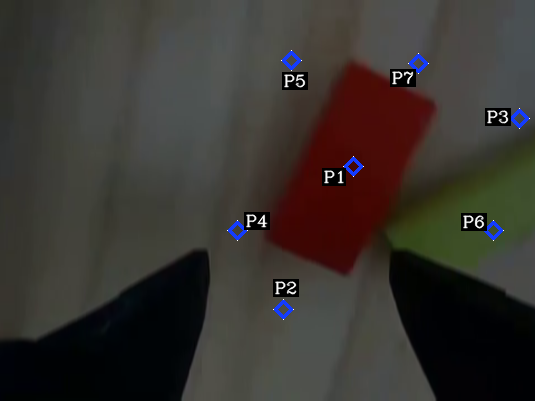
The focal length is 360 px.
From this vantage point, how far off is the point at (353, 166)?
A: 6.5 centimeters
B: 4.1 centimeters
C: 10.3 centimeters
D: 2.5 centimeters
C: 10.3 centimeters

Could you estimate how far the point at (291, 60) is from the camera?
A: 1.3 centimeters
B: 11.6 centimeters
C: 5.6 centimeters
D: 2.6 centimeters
B: 11.6 centimeters

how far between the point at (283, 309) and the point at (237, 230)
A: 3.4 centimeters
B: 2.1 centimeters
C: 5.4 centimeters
A: 3.4 centimeters

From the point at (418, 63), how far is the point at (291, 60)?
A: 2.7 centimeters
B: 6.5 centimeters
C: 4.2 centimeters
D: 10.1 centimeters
C: 4.2 centimeters

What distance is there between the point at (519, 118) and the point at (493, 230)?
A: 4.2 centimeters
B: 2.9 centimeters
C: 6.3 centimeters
A: 4.2 centimeters

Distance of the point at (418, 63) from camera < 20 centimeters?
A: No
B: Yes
B: Yes

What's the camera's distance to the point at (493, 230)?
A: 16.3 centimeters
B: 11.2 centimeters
B: 11.2 centimeters

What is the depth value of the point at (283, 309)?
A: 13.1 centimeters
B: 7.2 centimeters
A: 13.1 centimeters

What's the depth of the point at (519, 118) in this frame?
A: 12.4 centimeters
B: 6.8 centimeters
A: 12.4 centimeters

